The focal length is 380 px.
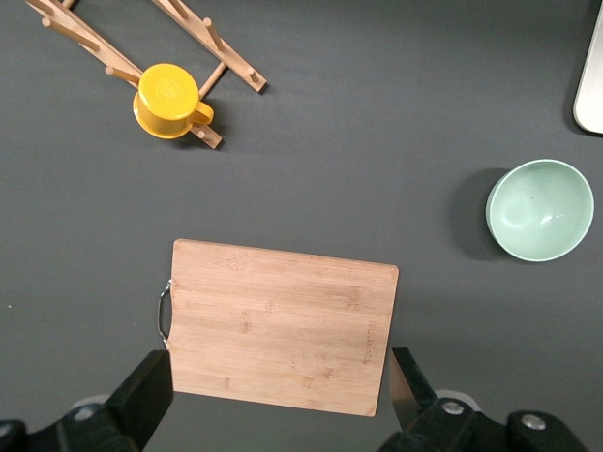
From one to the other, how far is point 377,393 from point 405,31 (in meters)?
0.528

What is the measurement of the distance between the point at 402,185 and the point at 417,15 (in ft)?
0.764

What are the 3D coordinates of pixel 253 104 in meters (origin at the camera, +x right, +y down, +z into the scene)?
(-0.069, -0.174, 0.538)

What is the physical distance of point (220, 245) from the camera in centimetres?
55.2

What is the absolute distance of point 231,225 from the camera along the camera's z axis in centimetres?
55.8

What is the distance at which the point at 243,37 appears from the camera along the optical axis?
0.528 meters

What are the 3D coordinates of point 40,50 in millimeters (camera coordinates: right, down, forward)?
(-374, -251, 541)

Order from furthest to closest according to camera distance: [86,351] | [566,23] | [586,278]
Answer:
[86,351]
[586,278]
[566,23]

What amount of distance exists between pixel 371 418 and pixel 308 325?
0.604 feet

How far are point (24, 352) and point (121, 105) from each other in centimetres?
42.0

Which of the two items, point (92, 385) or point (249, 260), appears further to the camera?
point (92, 385)

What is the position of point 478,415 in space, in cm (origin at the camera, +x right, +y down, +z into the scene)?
(5.0, 5.4, 10.4)

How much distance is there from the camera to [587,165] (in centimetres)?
52.8

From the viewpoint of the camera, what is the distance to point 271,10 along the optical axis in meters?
0.523

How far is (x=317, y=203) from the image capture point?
0.549 m

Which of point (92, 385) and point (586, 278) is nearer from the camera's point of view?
point (586, 278)

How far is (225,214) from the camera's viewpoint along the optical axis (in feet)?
1.826

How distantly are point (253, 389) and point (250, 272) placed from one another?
18.5cm

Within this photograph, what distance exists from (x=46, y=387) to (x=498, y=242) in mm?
724

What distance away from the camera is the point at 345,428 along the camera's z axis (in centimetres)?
58.4

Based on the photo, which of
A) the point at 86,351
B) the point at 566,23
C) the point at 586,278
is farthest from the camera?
the point at 86,351

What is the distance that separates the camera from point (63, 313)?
58.5cm
